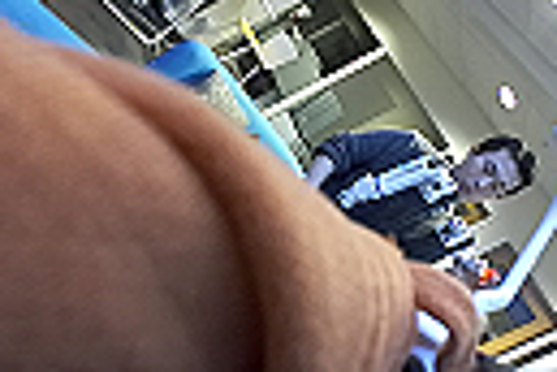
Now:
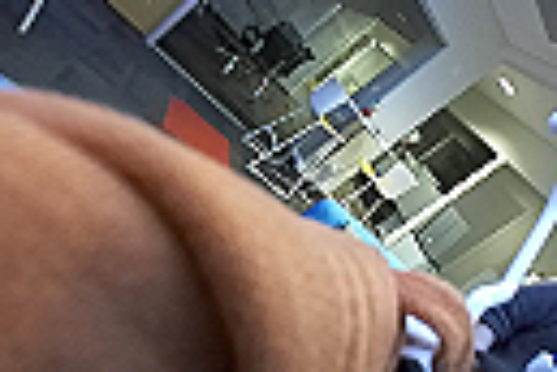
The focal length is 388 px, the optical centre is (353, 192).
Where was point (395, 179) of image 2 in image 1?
[275, 48]
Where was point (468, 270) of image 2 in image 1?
hidden
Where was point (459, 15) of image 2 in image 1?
out of view
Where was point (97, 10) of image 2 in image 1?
out of view
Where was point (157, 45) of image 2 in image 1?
out of view
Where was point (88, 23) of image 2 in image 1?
out of view
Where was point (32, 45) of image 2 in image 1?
out of view
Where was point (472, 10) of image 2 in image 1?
out of view
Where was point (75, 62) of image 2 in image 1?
out of view
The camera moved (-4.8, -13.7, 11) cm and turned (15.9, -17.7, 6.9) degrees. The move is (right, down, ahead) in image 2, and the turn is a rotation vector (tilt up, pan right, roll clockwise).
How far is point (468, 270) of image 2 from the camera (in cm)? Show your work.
In image 1: hidden, so can't triangulate
Estimated depth ~ 433.5 cm
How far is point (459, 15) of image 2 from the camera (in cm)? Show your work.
In image 1: out of view, so can't triangulate
Estimated depth ~ 340.9 cm
